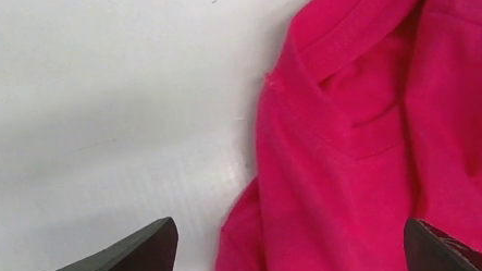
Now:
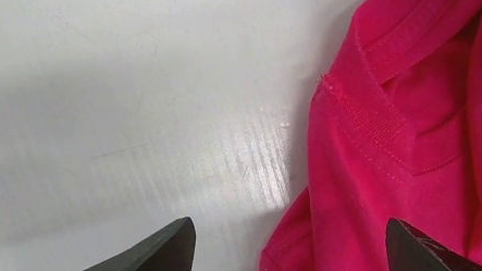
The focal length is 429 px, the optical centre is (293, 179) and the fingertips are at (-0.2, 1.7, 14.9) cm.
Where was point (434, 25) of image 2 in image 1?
[368, 27]
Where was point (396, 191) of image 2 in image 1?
[338, 174]
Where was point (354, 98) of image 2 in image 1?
[293, 93]
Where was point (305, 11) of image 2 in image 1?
[252, 19]
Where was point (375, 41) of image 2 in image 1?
[311, 44]
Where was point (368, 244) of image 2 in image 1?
[314, 220]
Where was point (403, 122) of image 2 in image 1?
[338, 114]
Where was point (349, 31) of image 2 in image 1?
[288, 36]
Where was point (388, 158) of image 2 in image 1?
[329, 145]
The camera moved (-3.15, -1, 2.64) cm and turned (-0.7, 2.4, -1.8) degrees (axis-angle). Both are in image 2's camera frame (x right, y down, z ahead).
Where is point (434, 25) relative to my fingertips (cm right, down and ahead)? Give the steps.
In image 1: (368, 27)
Lens distortion: small
With the camera's turn undone = (368, 27) rotated by (0.7, -2.4, 1.8) degrees = (355, 24)
Parallax in x = 355 - 434 = -79 px
Pixels from centre = 355 - 293 = 62 px
Depth = (focal length × move right - pixels from centre × move ahead) / parallax = (429 × (-3.15) - 62 × 2.64) / (-79) = (-1351.35 - 163.68) / (-79) = -1515.03 / (-79) = 19.2 cm
Right of the camera = (x - centre x) × depth / focal length = (434 - 293) × 19.2 / 429 = 6.3 cm
Down from the camera = (y - centre y) × depth / focal length = (25 - 179) × 19.2 / 429 = -6.9 cm
From the fingertips = (right, down, depth) - fingertips = (6.3, -6.9, 19.2) - (-0.2, 1.7, 14.9) = (6.5, -8.6, 4.3) cm
Between the fingers? no
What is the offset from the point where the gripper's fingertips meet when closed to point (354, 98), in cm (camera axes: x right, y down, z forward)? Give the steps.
In image 1: (293, 93)
Lens distortion: small
With the camera's turn undone = (293, 93) rotated by (0.7, -2.4, 1.8) degrees = (278, 87)
Parallax in x = 278 - 354 = -76 px
Pixels from centre = 278 - 293 = -15 px
Depth = (focal length × move right - pixels from centre × move ahead) / parallax = (429 × (-3.15) - (-15) × 2.64) / (-76) = (-1351.35 - (-39.6)) / (-76) = -1311.75 / (-76) = 17.3 cm
Right of the camera = (x - centre x) × depth / focal length = (354 - 293) × 17.3 / 429 = 2.5 cm
Down from the camera = (y - centre y) × depth / focal length = (98 - 179) × 17.3 / 429 = -3.3 cm
From the fingertips = (right, down, depth) - fingertips = (2.5, -3.3, 17.3) - (-0.2, 1.7, 14.9) = (2.7, -5.0, 2.4) cm
Between the fingers? no
